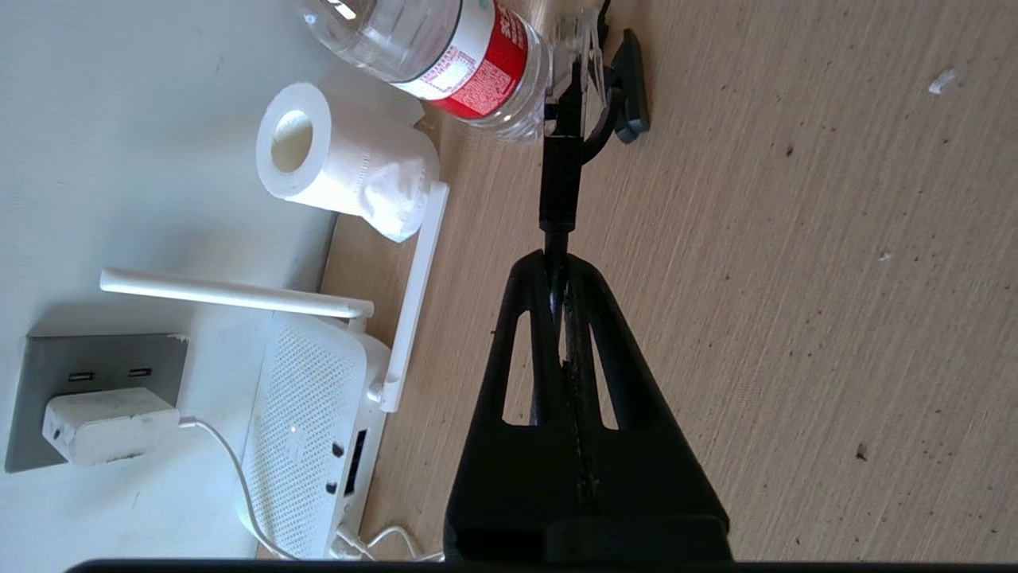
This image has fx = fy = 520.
Can I get the width of the white adapter in centimeters? Return JSON.
Answer:
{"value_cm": 5.0}
The grey wall socket or the white router: which one is farther away from the camera? Return JSON.
Answer:
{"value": "white router"}
Quick one: depth of the white adapter in centimeters? Return JSON.
Answer:
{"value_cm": 32.7}
